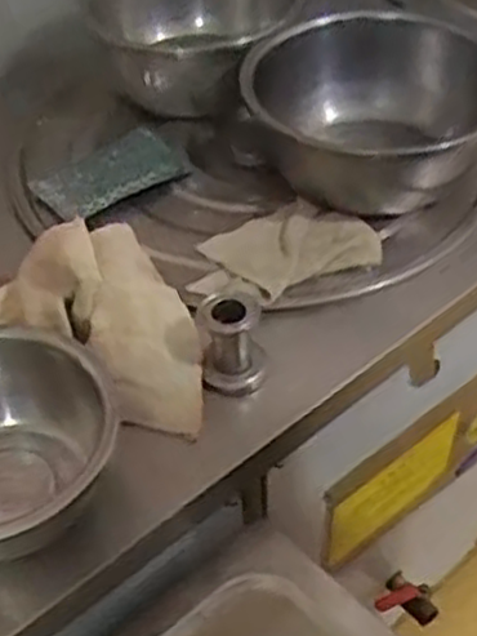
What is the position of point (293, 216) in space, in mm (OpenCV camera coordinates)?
(51, -95, 874)

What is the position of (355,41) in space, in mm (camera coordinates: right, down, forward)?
(115, -272, 943)

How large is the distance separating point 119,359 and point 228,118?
34.3cm

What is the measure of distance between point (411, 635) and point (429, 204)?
0.83 m

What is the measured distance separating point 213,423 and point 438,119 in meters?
0.40

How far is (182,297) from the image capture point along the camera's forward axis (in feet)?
2.69

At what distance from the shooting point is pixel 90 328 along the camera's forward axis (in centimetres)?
76.4

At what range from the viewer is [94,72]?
3.346 feet

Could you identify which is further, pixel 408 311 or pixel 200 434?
pixel 408 311

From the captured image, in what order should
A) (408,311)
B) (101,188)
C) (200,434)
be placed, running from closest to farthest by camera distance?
(200,434)
(408,311)
(101,188)

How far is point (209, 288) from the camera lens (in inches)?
33.53

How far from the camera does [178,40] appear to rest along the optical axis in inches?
42.76

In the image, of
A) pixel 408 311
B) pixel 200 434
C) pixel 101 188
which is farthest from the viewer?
pixel 101 188

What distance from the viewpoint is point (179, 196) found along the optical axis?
93.3cm

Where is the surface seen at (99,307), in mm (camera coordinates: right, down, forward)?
(-115, -8, 753)

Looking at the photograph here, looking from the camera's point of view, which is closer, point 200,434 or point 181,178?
point 200,434

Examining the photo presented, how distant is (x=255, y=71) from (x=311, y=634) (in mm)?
534

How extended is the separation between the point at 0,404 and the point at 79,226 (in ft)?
0.53

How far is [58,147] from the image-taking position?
101.8 centimetres

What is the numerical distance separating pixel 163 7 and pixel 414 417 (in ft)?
1.74

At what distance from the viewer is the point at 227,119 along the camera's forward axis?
0.96 meters

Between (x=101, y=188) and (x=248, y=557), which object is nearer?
(x=248, y=557)

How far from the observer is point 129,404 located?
724 millimetres
